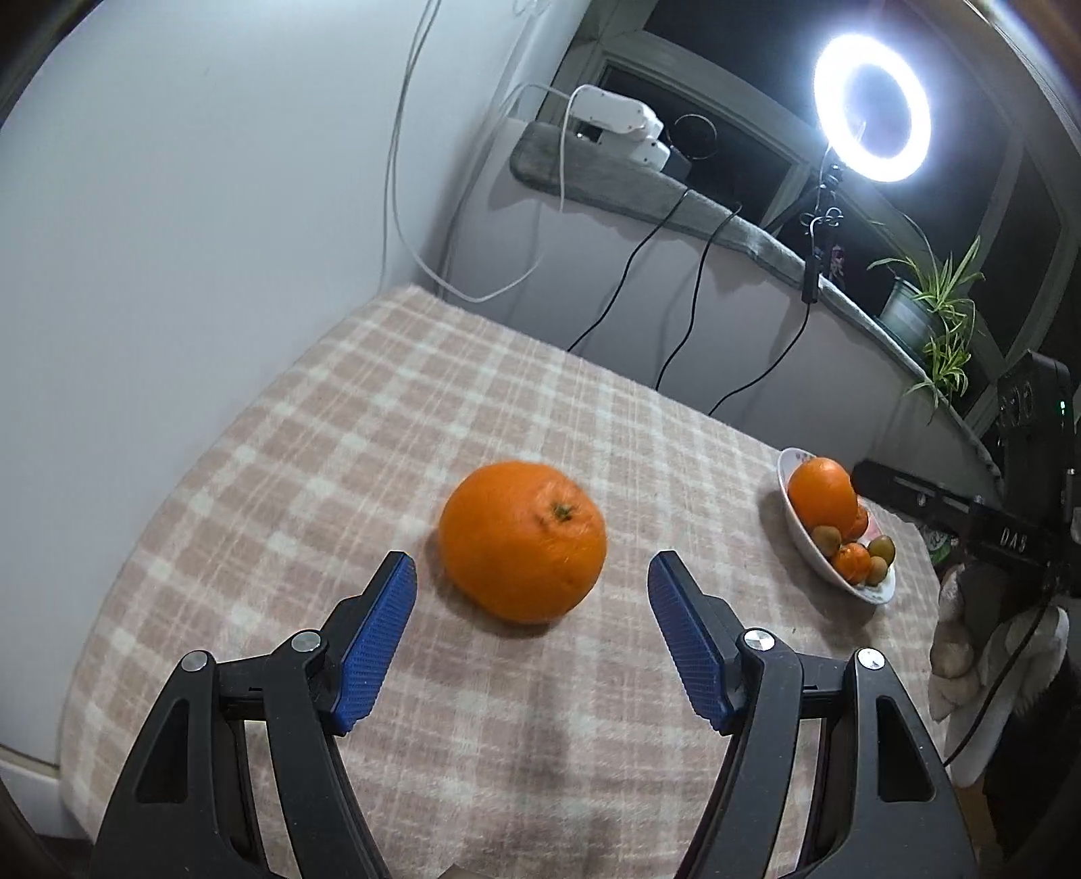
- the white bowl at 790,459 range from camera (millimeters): 341
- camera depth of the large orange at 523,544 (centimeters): 15.1
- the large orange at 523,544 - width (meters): 0.068
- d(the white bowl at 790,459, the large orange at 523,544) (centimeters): 31.3
